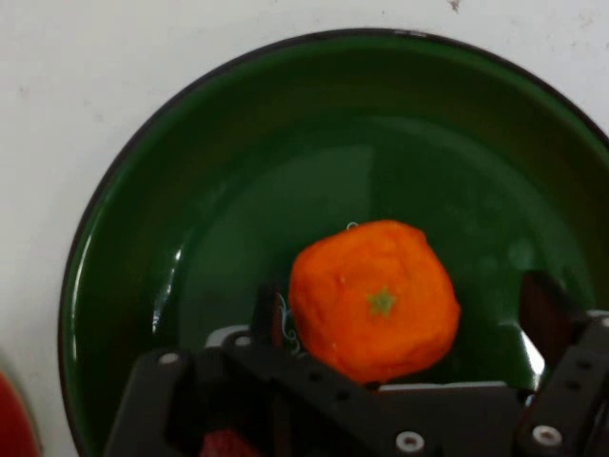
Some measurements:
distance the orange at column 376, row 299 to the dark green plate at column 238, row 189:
8.9 cm
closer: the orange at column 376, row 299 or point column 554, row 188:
the orange at column 376, row 299
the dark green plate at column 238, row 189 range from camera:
24.7 cm
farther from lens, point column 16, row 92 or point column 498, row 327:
point column 16, row 92
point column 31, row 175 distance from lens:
26.5 cm
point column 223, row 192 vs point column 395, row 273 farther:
point column 223, row 192
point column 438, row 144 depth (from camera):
24.0 cm
